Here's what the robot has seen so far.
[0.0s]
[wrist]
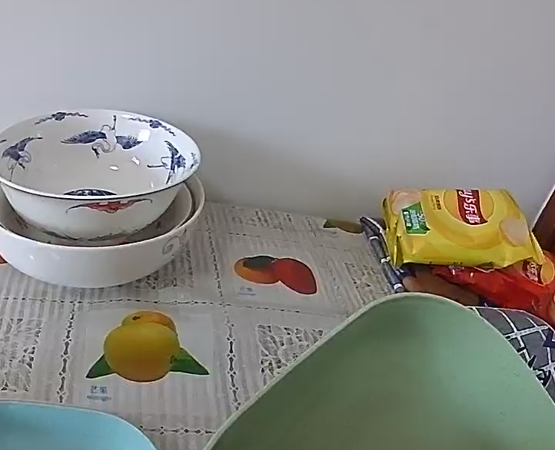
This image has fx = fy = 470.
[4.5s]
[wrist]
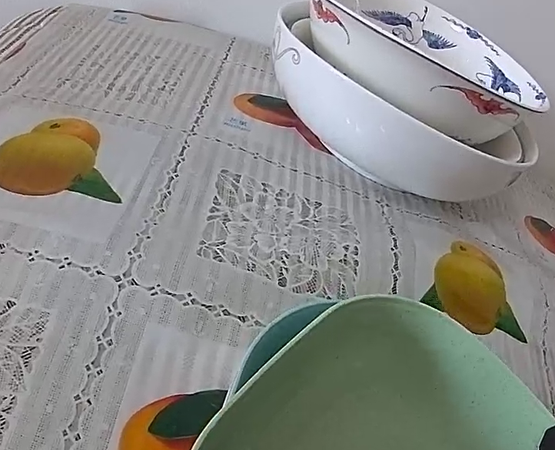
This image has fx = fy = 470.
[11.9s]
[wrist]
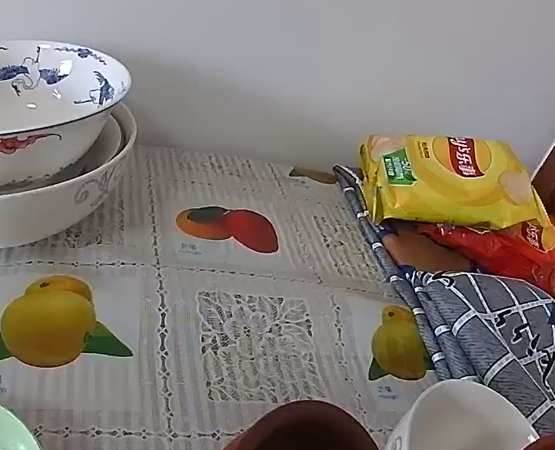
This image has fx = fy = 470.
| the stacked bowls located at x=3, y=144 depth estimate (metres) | 0.227 |
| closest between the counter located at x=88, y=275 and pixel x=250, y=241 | counter located at x=88, y=275 |
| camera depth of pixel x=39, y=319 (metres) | 0.242 |
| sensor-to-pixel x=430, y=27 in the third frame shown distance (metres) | 0.463 |
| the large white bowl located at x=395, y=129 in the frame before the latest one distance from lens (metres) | 0.242 |
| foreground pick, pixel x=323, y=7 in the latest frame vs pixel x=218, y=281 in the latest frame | pixel x=218, y=281 in the latest frame |
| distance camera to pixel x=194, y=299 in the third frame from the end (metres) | 0.389 |
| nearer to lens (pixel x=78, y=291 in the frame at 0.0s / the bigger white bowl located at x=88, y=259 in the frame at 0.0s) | bigger white bowl located at x=88, y=259 in the frame at 0.0s |
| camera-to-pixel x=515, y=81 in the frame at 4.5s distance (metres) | 0.319 |
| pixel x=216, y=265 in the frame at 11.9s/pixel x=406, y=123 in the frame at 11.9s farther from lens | pixel x=406, y=123 in the frame at 11.9s |
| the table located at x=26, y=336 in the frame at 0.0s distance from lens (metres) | 0.305 |
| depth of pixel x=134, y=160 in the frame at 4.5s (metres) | 0.244 |
